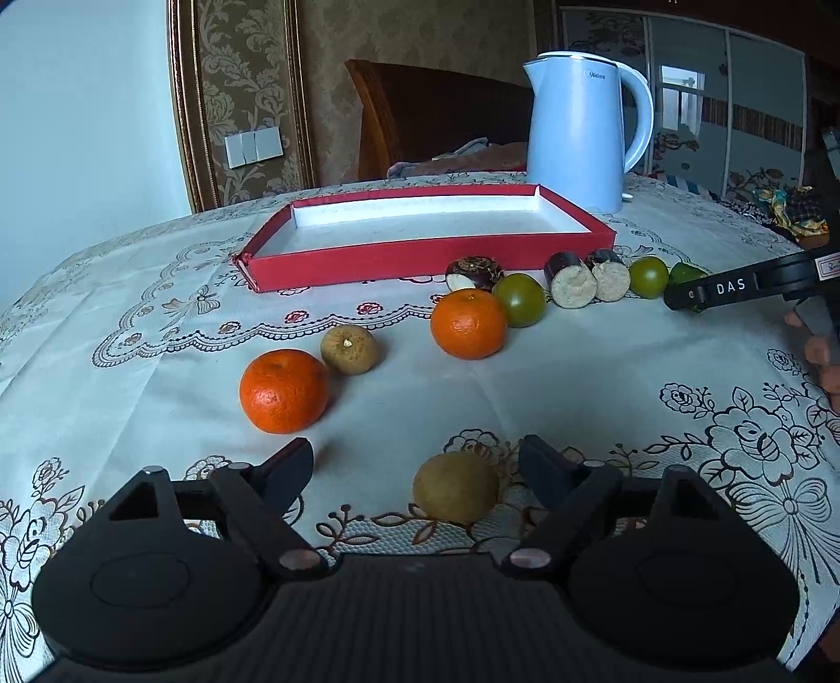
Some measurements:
**Question:** What's the minimum gripper opening that fits around the brown kiwi-like fruit @ (455, 487)?
**Answer:** Approx. 3.1 cm

**Question:** Is the brown kiwi-like fruit @ (455, 487) or is the red tray @ (420, 262) the farther one from the camera?
**Answer:** The red tray

**Question:** How far off is the green tomato @ (520, 299) from whoever took this picture?
**Answer:** Approx. 23.6 cm

